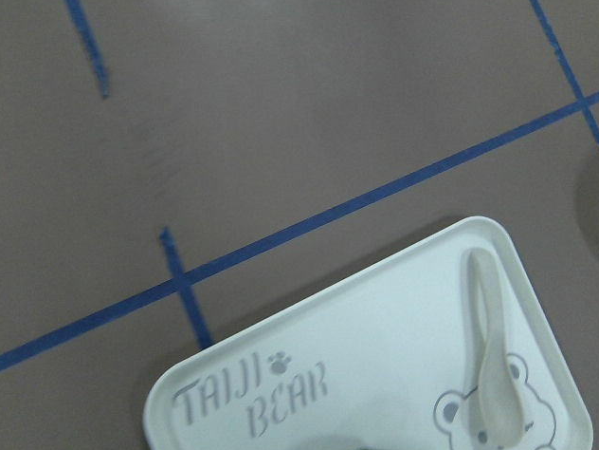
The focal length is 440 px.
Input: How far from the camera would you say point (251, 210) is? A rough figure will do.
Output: roughly 33 cm
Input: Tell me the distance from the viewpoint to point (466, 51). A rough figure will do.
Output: roughly 39 cm
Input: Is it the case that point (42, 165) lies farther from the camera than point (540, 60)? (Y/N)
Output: N
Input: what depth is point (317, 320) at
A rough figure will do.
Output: roughly 33 cm
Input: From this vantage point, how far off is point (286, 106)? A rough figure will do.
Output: roughly 35 cm
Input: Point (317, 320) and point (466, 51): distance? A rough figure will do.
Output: roughly 27 cm
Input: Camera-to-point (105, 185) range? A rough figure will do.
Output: roughly 31 cm
